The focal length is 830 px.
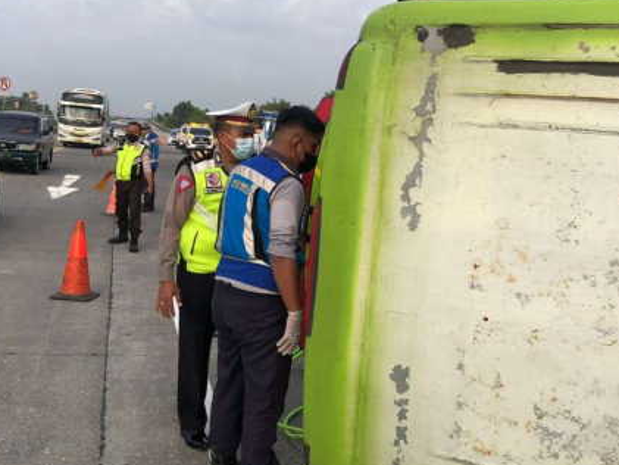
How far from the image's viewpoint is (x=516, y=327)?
2218mm

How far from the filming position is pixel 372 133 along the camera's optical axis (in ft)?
8.07

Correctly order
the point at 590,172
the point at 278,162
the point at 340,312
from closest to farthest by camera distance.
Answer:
the point at 590,172, the point at 340,312, the point at 278,162

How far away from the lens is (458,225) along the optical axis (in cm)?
229

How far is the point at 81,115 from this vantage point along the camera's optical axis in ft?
133

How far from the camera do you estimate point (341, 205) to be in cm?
253

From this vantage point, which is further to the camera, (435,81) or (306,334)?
(306,334)

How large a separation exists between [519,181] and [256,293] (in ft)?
5.35

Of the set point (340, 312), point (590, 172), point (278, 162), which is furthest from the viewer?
point (278, 162)

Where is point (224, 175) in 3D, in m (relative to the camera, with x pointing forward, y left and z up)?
(4.30, 0.44, 0.29)

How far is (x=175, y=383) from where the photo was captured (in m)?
5.60

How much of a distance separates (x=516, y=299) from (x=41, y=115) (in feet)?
80.9

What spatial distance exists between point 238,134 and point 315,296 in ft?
5.75

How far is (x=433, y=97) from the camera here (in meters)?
2.36

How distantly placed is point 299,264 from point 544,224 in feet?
4.78

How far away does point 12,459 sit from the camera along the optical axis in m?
4.27

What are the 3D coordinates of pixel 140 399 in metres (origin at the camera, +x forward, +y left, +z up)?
(5.26, 1.07, -1.06)

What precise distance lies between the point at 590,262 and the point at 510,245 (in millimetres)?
212

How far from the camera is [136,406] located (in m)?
5.13

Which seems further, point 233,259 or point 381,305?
point 233,259

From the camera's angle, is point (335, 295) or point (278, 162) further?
point (278, 162)

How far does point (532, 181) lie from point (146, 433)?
322 centimetres

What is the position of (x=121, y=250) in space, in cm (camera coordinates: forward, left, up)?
(1095, 248, -24)
